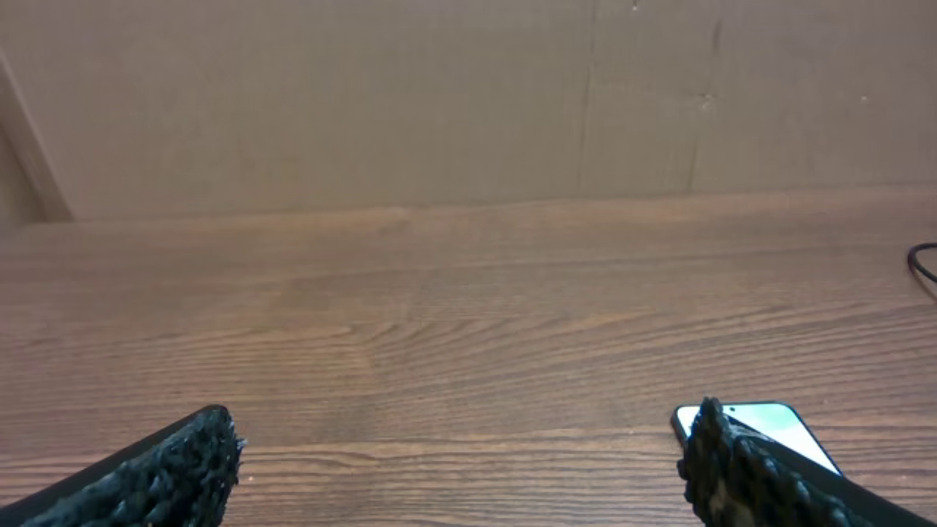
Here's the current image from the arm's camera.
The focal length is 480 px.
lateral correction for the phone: right
